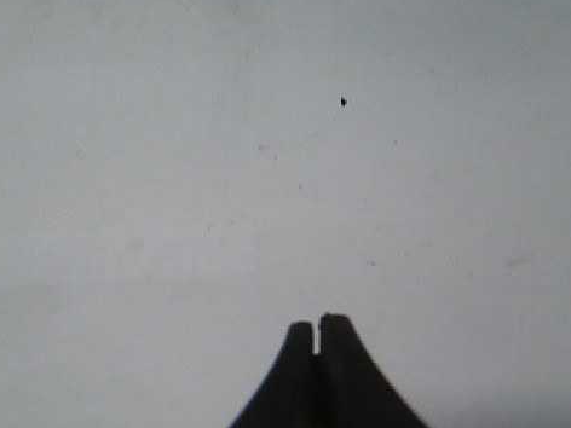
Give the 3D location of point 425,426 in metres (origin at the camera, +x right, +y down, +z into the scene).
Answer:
(0.018, 0.027, 0.075)

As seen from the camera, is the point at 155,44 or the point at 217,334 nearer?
the point at 217,334

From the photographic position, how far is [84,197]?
357 mm

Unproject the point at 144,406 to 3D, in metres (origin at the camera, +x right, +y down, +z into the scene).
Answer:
(-0.074, 0.101, 0.321)

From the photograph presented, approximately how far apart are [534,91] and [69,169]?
0.290 m

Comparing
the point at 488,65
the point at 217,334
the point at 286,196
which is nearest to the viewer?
the point at 217,334

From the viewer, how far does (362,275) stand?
1.111 ft

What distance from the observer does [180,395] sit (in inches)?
12.69

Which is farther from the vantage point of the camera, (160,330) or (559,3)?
(559,3)

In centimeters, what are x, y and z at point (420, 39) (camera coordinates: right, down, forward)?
(8.8, -11.4, 38.3)

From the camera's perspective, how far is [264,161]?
1.183 ft

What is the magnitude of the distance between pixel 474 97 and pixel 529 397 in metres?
0.180

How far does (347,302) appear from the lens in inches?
13.16

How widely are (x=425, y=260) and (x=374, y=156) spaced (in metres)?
0.070

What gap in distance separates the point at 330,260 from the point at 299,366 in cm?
25.0

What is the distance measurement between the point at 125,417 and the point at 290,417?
0.875 ft

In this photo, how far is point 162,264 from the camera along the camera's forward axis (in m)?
0.344

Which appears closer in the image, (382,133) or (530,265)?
(530,265)

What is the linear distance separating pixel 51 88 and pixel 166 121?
0.075 metres

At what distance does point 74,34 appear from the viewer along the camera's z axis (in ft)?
1.275

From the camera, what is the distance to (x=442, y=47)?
38.1 centimetres

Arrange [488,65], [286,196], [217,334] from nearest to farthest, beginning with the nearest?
[217,334] → [286,196] → [488,65]

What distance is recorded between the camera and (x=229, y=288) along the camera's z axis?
1.111 ft
